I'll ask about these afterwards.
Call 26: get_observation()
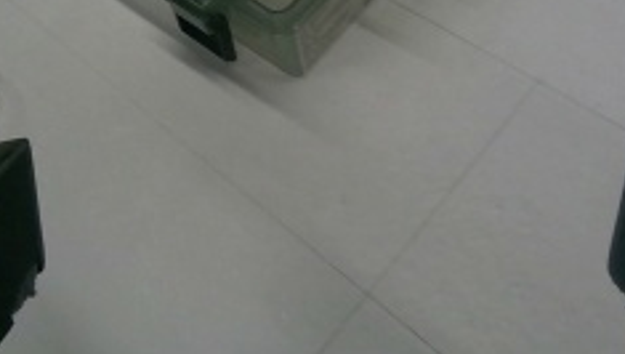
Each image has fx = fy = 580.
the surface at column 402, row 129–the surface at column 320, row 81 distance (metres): 0.034
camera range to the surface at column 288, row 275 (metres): 0.183
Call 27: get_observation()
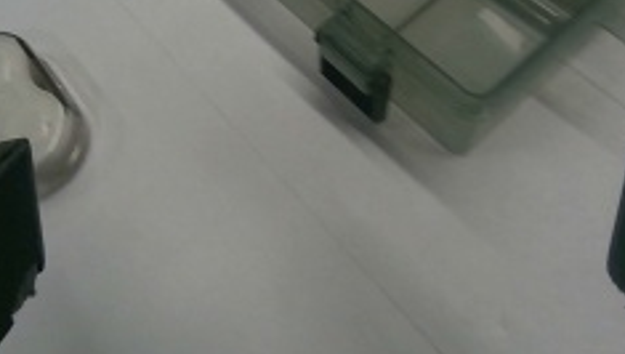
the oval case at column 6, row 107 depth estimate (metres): 0.182
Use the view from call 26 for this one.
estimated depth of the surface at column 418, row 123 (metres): 0.197
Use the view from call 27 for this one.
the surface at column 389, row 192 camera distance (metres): 0.178
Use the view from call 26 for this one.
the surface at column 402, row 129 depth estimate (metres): 0.197
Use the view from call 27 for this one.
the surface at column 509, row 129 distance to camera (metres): 0.181
